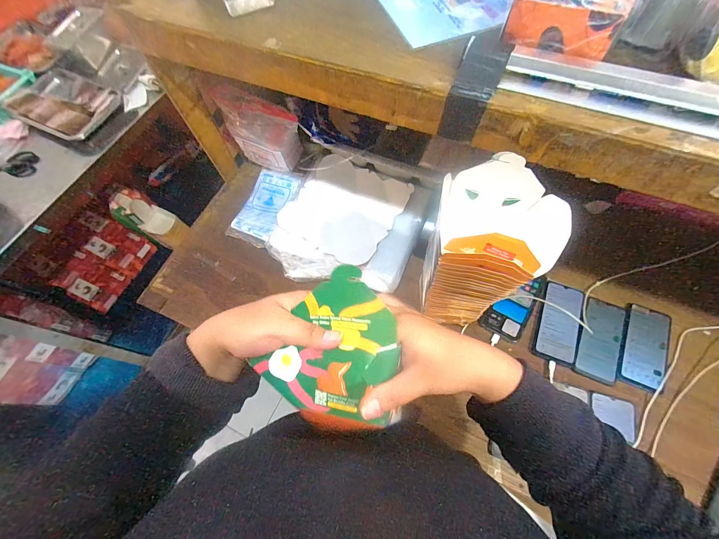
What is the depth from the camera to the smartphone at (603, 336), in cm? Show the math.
Opposite edges: (607, 303), (593, 380)
Real size across the line of sight ≈ 15.0 cm
Size in the image = √((607 - 593)² + (380 - 303)²) = 78 px
Focal length ≈ 320 px
Depth = focal length · real size / size in the image = 320 · 15.0 / 78 = 61.5 cm
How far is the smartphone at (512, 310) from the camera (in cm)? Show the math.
Opposite edges: (541, 277), (507, 340)
Real size across the line of sight ≈ 14.8 cm
Size in the image = √((541 - 507)² + (340 - 277)²) = 72 px
Depth = focal length · real size / size in the image = 320 · 14.8 / 72 = 65.8 cm
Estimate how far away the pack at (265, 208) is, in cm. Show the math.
Opposite edges: (285, 173), (246, 241)
Real size across the line of sight ≈ 19.3 cm
Size in the image = √((285 - 246)² + (241 - 173)²) = 78 px
Depth = focal length · real size / size in the image = 320 · 19.3 / 78 = 79.2 cm
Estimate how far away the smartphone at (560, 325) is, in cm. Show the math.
Opposite edges: (569, 287), (551, 360)
Real size across the line of sight ≈ 15.0 cm
Size in the image = √((569 - 551)² + (360 - 287)²) = 75 px
Depth = focal length · real size / size in the image = 320 · 15.0 / 75 = 64.0 cm
